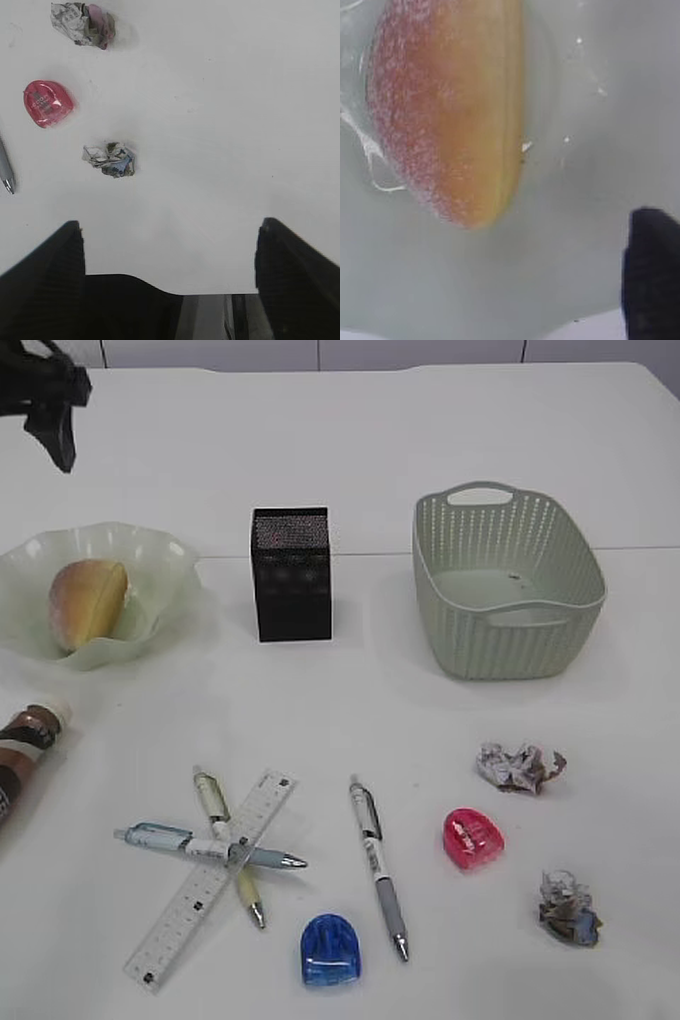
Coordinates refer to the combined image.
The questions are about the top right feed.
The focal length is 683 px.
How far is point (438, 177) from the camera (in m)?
0.260
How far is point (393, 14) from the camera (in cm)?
26.7
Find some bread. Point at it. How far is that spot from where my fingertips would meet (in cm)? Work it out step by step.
Where the fingertips would meet: pixel (443, 259), depth: about 12.0 cm
Bread: pixel (450, 99), depth: about 25.4 cm
Ahead = object depth - fingertip depth = 25.4 - 12.0 = 13.4 cm
Right of the fingertips: about 0.5 cm
Down from the fingertips: about -2.4 cm
Total distance = sqrt(ahead^2 + right^2 + down^2) = sqrt(13.4^2 + 0.5^2 + (-2.4)^2) = 13.6 cm
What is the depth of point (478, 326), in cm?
29.2
